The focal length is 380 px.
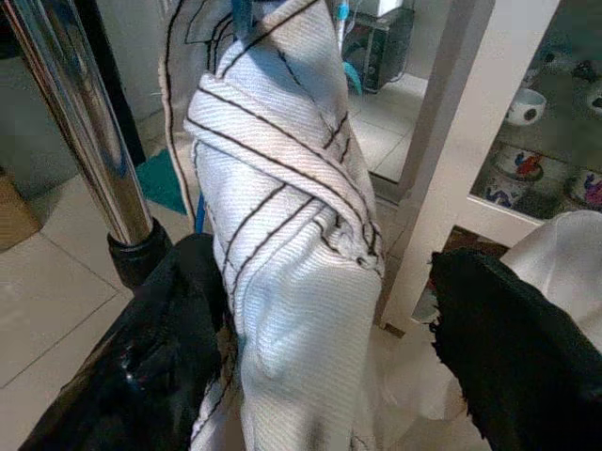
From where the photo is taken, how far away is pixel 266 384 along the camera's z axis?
0.07 metres

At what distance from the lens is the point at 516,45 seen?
44.6cm

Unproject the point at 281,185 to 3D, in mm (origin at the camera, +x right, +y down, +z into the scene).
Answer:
(-3, -7, 78)

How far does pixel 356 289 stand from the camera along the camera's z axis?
3.09 inches

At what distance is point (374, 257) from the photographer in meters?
0.08

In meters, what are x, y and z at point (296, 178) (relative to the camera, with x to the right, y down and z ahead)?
(0.000, -0.009, 0.076)

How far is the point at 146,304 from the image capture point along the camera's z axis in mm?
67

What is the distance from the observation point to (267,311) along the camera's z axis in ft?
0.24

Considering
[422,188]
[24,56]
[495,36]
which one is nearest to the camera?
[24,56]

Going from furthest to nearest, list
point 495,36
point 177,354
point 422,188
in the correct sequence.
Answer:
point 422,188, point 495,36, point 177,354

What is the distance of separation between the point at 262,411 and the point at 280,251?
0.03 metres

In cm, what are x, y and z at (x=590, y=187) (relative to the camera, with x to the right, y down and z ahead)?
(48.9, -5.8, 62.9)

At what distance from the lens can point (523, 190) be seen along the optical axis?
692 mm

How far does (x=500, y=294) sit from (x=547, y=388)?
0.02 metres

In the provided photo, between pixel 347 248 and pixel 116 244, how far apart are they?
0.515ft

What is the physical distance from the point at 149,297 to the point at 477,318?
0.07 meters

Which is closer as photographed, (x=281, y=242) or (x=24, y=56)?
(x=281, y=242)

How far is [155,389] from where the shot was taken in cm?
6.1

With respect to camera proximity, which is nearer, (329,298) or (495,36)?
(329,298)

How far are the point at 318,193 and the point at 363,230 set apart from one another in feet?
0.04

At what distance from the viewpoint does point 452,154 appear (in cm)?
55.5
